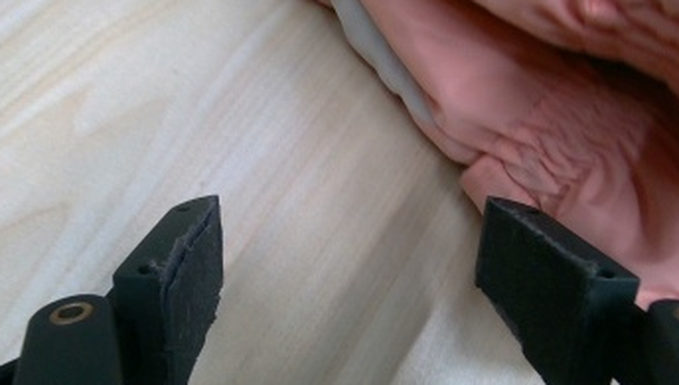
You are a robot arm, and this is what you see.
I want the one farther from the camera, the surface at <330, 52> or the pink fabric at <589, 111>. the surface at <330, 52>
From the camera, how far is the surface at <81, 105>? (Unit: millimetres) 126 mm
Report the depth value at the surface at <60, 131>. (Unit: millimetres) 123 mm
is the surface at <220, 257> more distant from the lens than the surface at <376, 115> no
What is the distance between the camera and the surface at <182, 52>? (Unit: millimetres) 138 mm
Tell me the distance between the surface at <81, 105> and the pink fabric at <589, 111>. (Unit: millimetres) 142 mm
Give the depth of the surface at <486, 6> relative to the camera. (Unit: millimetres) 100 mm
